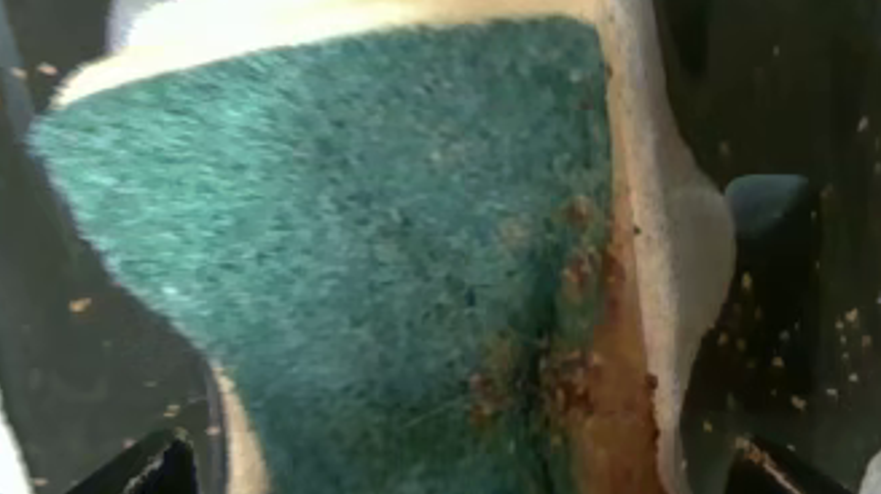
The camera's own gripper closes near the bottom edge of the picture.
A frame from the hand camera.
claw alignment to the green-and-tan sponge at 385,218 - Left by 0.6 cm, then up by 3.4 cm
